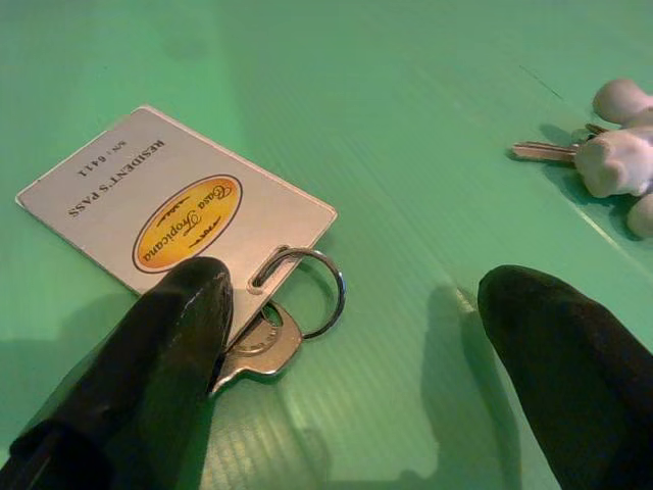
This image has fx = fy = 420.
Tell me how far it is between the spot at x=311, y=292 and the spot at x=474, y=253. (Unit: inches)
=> Approximately 2.1 in
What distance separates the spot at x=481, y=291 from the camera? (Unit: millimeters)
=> Approximately 103 mm
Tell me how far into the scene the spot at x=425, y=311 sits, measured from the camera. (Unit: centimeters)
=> Approximately 11.7 cm
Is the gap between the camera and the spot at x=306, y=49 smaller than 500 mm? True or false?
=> True
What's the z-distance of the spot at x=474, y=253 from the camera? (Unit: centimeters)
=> Approximately 13.2 cm
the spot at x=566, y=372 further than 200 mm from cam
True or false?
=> False
